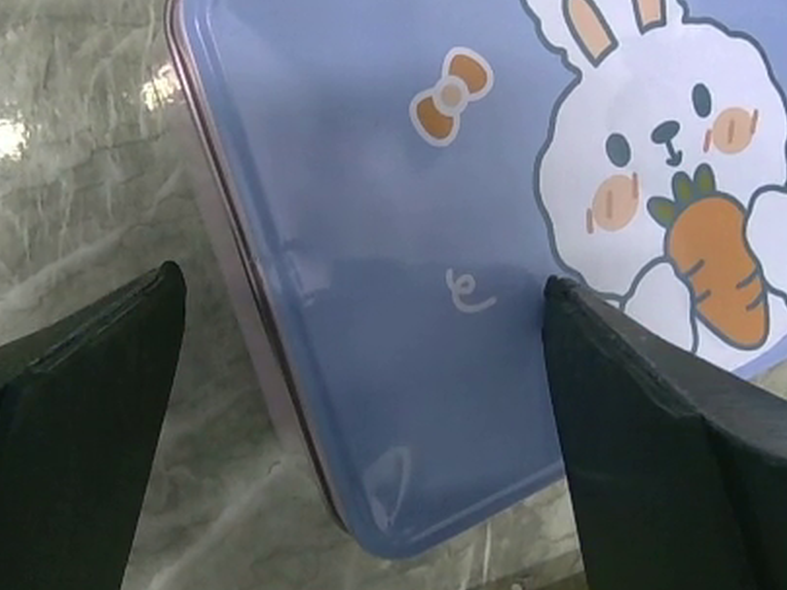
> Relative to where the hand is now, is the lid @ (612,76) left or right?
Right.
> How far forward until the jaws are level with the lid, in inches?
1.4 in.
